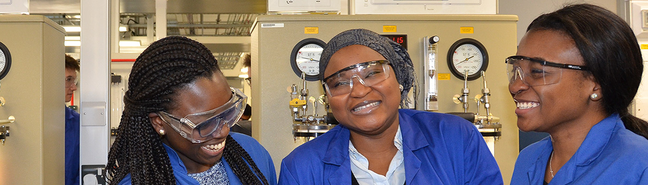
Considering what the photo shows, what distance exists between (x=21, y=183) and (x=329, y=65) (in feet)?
6.57

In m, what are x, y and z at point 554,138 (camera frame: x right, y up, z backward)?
(0.62, -0.12, -1.38)

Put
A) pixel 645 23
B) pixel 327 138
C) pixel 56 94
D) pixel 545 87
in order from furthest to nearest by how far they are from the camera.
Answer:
pixel 645 23
pixel 56 94
pixel 327 138
pixel 545 87

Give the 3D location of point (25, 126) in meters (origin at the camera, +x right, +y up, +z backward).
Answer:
(-1.54, -0.17, -2.63)

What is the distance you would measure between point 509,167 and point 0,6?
2.89 metres

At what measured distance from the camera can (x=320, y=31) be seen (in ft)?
9.37

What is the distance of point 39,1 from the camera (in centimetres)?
610

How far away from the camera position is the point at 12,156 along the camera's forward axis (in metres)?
2.64

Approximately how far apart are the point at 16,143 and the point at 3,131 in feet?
0.29

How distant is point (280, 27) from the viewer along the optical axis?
2.85m

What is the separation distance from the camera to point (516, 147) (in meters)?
2.97

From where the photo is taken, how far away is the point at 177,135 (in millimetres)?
1408

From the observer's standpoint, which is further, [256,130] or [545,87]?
[256,130]

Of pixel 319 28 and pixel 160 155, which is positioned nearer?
pixel 160 155

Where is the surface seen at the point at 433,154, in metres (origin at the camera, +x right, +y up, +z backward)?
(0.33, -0.19, -1.52)

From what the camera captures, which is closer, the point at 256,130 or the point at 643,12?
the point at 256,130

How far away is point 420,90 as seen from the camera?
2.91 meters

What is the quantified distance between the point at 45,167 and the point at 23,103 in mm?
352

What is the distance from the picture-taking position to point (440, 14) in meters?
2.96

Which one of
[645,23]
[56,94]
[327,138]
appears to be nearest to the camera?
[327,138]

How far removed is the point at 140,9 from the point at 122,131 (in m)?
5.42

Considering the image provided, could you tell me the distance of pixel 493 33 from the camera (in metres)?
2.94

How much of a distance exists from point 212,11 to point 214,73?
5602 millimetres
